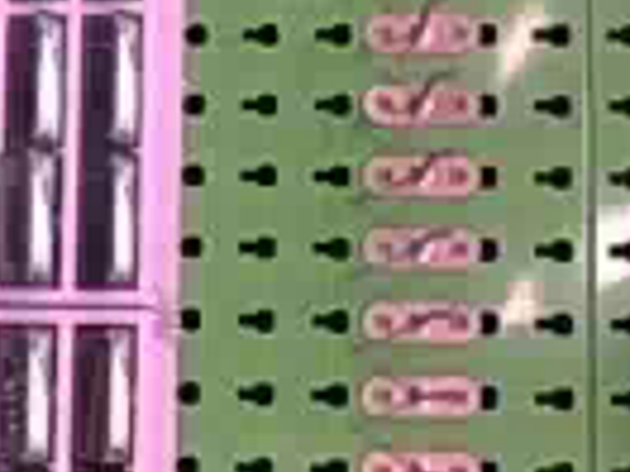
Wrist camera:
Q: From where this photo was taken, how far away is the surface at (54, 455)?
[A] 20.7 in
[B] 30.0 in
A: A
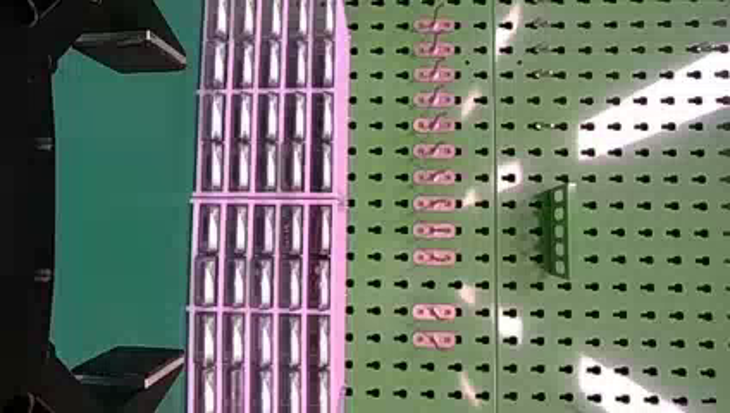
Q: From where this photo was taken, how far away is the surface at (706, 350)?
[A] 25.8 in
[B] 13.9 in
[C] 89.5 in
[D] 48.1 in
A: A
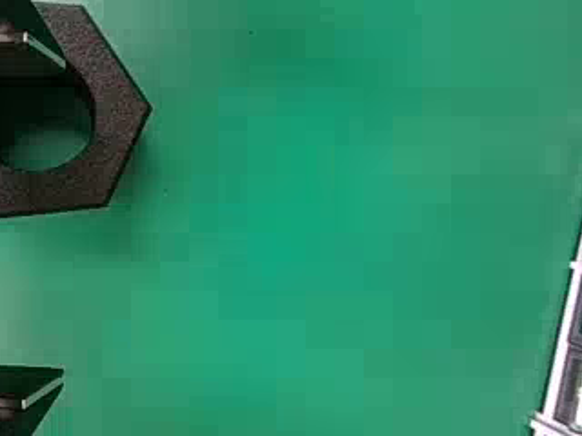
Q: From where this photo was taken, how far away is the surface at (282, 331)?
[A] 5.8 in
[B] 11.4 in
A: B
